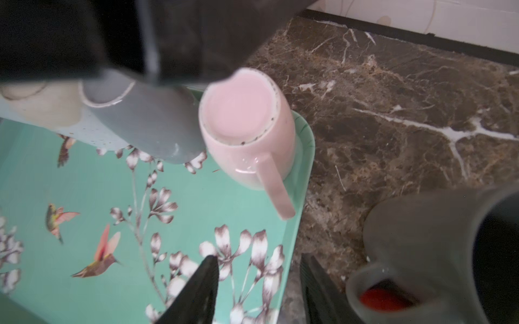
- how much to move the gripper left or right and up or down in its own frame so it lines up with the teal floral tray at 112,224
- left 0.177 m, then down 0.077 m
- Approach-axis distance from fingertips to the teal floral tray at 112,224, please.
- 0.104 m
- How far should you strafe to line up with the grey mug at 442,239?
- right 0.092 m
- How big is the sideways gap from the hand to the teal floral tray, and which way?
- left 0.177 m
